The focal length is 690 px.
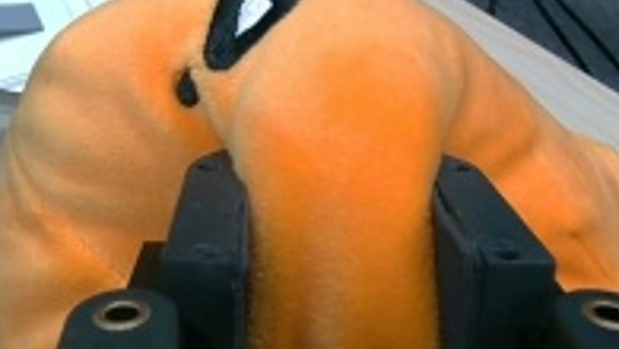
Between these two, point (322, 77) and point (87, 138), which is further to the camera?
point (87, 138)

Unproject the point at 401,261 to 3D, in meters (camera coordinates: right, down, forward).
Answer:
(0.011, 0.011, 0.085)

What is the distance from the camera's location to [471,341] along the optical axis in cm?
7.7

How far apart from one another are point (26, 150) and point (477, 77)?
82 mm

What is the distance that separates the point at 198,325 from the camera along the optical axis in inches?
2.89

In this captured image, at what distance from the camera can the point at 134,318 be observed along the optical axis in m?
0.07

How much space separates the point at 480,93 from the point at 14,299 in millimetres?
91

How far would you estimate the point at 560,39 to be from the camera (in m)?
1.55

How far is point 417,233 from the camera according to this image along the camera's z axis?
8.7cm

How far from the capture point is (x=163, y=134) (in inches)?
4.35

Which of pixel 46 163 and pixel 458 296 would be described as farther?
pixel 46 163

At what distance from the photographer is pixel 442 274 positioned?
0.275 ft

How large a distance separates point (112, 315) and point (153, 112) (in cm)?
4.8

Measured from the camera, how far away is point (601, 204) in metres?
0.13

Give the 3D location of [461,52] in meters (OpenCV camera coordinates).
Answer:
(0.026, -0.021, 0.122)

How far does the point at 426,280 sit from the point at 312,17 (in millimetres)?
43
